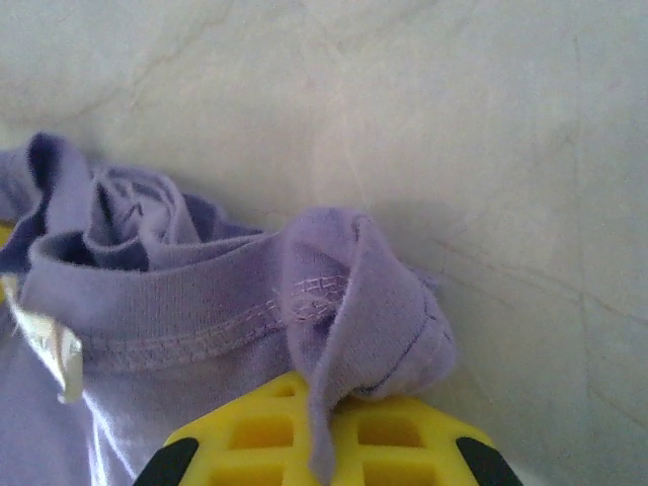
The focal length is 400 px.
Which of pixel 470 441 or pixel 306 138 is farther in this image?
pixel 306 138

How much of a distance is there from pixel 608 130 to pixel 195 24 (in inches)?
4.34

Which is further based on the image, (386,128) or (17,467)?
(17,467)

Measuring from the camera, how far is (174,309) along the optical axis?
0.310ft

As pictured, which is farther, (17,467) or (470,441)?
(17,467)

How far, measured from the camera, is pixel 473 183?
8.1 centimetres

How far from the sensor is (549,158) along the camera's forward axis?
7.3cm

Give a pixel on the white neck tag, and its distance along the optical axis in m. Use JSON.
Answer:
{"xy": [63, 362], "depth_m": 0.096}

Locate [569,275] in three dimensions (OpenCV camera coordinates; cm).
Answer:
(4.7, 0.6, 7.4)

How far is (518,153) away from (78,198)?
13.8cm

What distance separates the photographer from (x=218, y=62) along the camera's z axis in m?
0.115

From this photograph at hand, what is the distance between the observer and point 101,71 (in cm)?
14.8

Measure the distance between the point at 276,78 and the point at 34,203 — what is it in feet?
0.368

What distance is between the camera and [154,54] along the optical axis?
5.12 inches

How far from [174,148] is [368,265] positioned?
0.293 ft

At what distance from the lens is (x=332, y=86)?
0.315 ft

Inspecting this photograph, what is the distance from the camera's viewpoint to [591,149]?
0.070 m

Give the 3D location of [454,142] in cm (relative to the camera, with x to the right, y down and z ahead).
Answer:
(2.8, -2.1, 8.2)

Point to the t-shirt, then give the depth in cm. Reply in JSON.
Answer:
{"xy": [354, 294], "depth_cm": 7.0}
